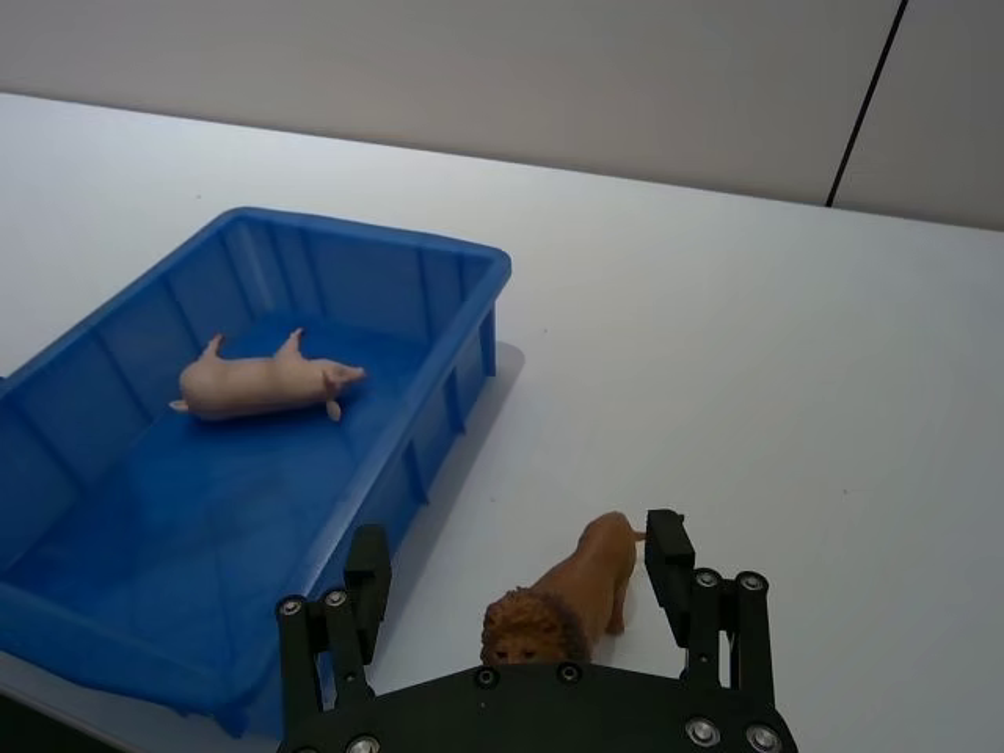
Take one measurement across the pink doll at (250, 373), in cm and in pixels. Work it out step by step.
True size ≈ 9.3 cm
Endpoints: (181, 373), (365, 375)
Size in the image = sqrt((365 - 181)^2 + (375 - 373)^2) = 184 px
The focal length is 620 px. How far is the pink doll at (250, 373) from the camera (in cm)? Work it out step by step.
Distance = focal length * true size / size in the image = 620 * 9.3 / 184 = 31.3 cm
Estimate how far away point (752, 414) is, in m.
0.335
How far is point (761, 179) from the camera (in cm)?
50.1
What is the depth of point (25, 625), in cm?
18.4
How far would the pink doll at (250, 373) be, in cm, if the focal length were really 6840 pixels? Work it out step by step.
Distance = focal length * true size / size in the image = 6840 * 9.3 / 184 = 345.7 cm
